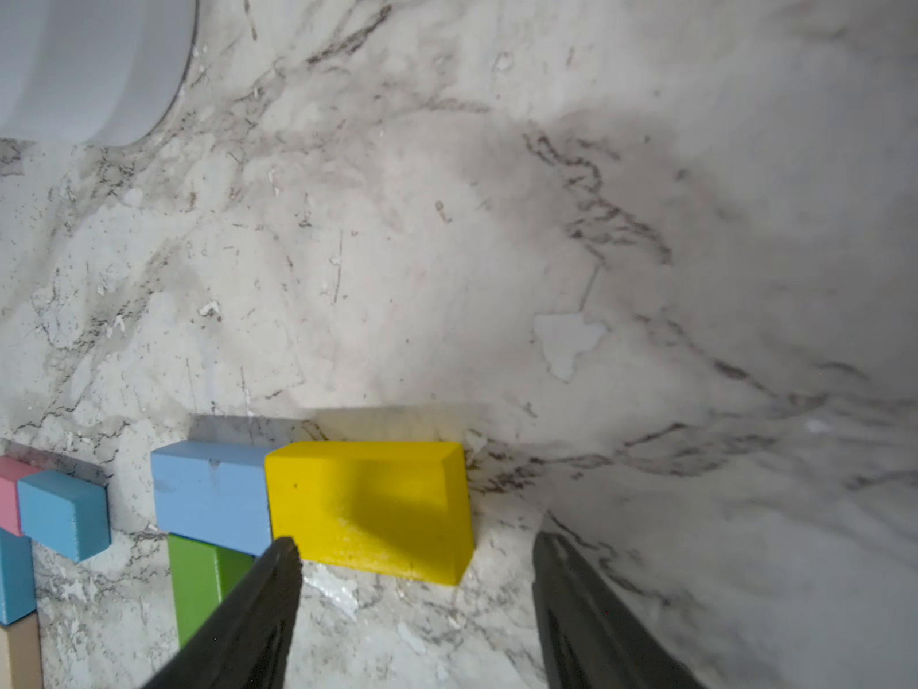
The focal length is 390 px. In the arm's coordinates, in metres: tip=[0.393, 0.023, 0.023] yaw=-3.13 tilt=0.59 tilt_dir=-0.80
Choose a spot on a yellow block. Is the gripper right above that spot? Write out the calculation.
Yellow block: at (370, 507)
Where the gripper would land: (413, 558)
Gap right in the image ≈ -0.013 m
Gap up in the image ≈ 0.010 m
Image right, in the arm's axes = (cos(yaw), sin(yaw)) = (cos(-3.13), sin(-3.13)) = (-1.000, -0.012)
Image up, in the arm's axes = (-sin(yaw), cos(yaw)) = (0.012, -1.000)
Move = gap right × image right + gap up × image up = -0.013 × (-1.000, -0.012) + 0.010 × (0.012, -1.000) = (0.013, -0.010) m
Goal = tip + move = (0.393, 0.023) + (0.013, -0.010) = (0.406, 0.013) m
Length of the move = √(0.013² + (-0.010)²) = 0.016 m
Lined up (within 0.02 m)? 0.016 < 0.02, so yes
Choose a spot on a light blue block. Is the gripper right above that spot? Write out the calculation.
Light blue block: at (212, 492)
Where the gripper would land: (413, 558)
Gap right in the image ≈ -0.077 m
Gap up in the image ≈ 0.001 m
Image right, in the arm's axes = (cos(yaw), sin(yaw)) = (cos(-3.13), sin(-3.13)) = (-1.000, -0.012)
Image up, in the arm's axes = (-sin(yaw), cos(yaw)) = (0.012, -1.000)
Move = gap right × image right + gap up × image up = -0.077 × (-1.000, -0.012) + 0.001 × (0.012, -1.000) = (0.077, 0.000) m
Goal = tip + move = (0.393, 0.023) + (0.077, 0.000) = (0.470, 0.023) m
Length of the move = √(0.077² + 0.000²) = 0.077 m
Lined up (within 0.02 m)? 0.077 ≥ 0.02, so no
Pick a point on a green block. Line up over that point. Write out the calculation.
Green block: at (197, 582)
Where the gripper would land: (413, 558)
Gap right in the image ≈ -0.087 m
Gap up in the image ≈ -0.033 m
Image right, in the arm's axes = (cos(yaw), sin(yaw)) = (cos(-3.13), sin(-3.13)) = (-1.000, -0.012)
Image up, in the arm's axes = (-sin(yaw), cos(yaw)) = (0.012, -1.000)
Move = gap right × image right + gap up × image up = -0.087 × (-1.000, -0.012) + (-0.033) × (0.012, -1.000) = (0.087, 0.034) m
Goal = tip + move = (0.393, 0.023) + (0.087, 0.034) = (0.480, 0.057) m
Length of the move = √(0.087² + 0.034²) = 0.093 m
Lined up before the move (within 0.02 m)? 0.093 ≥ 0.02, so no
